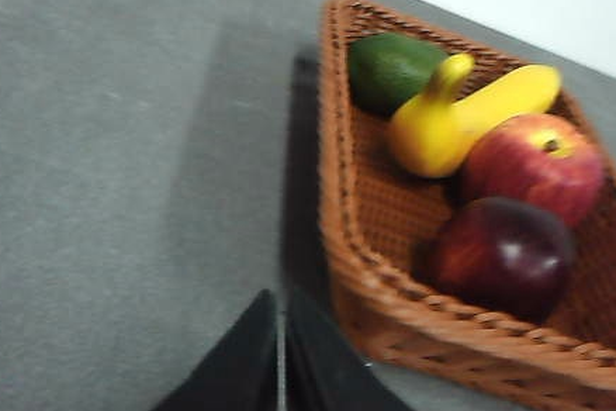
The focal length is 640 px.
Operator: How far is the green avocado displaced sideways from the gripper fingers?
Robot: right: 7.2 centimeters
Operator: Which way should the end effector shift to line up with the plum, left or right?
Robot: right
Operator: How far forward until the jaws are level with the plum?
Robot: approx. 14.4 centimeters
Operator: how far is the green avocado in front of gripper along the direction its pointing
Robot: approx. 31.1 centimeters
